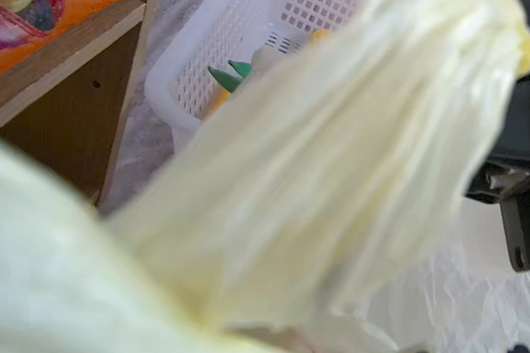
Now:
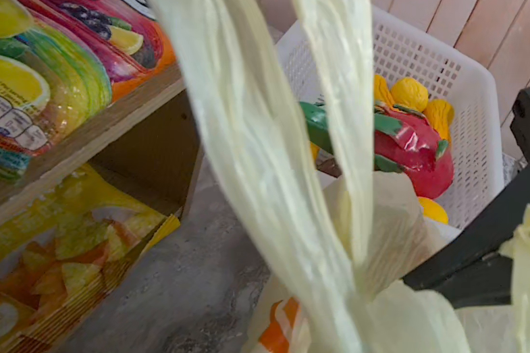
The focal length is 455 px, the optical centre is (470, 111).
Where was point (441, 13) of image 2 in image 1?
out of view
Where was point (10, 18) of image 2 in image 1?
out of view
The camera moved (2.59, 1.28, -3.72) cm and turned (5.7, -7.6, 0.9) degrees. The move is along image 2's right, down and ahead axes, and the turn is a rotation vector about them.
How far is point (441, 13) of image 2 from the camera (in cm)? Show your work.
In image 1: out of view, so can't triangulate
Estimated depth ≈ 73.9 cm
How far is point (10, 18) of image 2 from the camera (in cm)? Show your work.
In image 1: out of view, so can't triangulate
Estimated depth ≈ 20.2 cm
